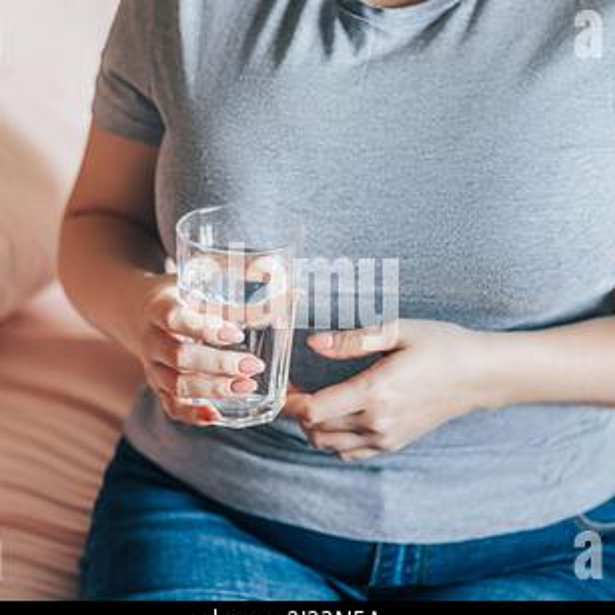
Operator: Estimate the glass of water @ (243, 297)'s real width, not how big it looks in the image. I need it in centimetres.
Robot: 7
Operator: How much does the glass of water @ (243, 297) measure along its longest side, in centimetres?
Robot: 14
Operator: what is distance between the glass of water @ (243, 297) and the blue jeans @ (333, 569)
I need it in centimetres.
Robot: 24
